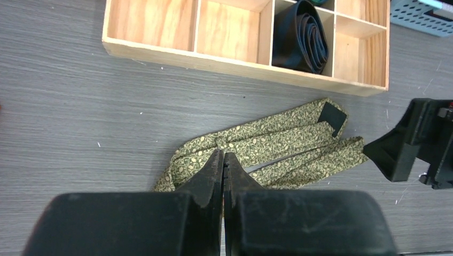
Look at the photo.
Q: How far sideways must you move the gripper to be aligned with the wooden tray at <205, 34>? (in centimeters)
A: Left by 3.0 centimeters.
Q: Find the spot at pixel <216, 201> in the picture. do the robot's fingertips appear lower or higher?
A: Higher.
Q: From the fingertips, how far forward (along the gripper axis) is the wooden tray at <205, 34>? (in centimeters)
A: 25.6 centimeters.
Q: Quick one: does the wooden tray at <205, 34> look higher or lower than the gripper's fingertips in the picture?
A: Higher.
